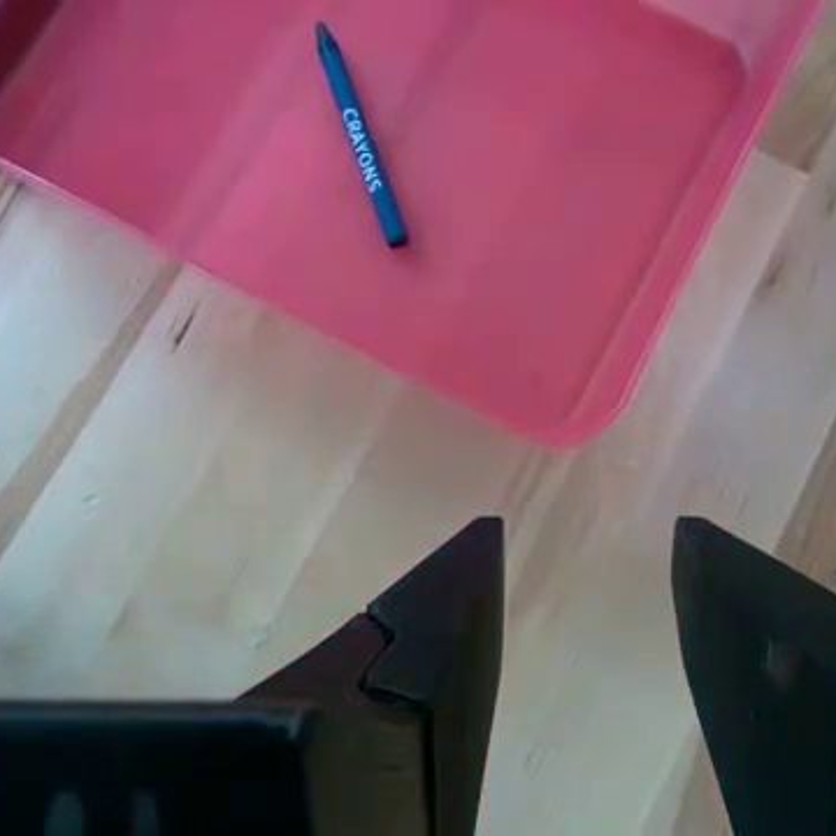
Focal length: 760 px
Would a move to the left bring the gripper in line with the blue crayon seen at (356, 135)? yes
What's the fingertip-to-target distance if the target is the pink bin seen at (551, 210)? around 18.3cm
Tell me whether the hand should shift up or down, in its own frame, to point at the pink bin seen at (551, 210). up
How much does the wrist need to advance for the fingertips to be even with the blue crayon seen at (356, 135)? around 18.3cm
